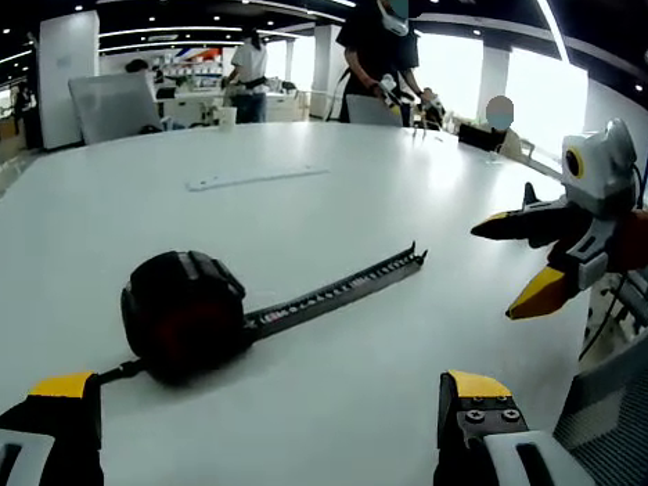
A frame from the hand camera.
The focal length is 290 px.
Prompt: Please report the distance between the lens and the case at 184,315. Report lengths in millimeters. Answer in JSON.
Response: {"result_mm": 155}

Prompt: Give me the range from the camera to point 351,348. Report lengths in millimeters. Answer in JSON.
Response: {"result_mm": 245}

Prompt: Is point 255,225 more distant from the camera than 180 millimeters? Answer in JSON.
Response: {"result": true}

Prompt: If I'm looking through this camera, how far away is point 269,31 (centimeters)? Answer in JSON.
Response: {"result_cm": 535.0}

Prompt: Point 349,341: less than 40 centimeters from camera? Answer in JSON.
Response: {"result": true}

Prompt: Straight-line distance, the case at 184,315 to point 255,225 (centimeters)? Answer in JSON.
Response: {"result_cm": 25.4}

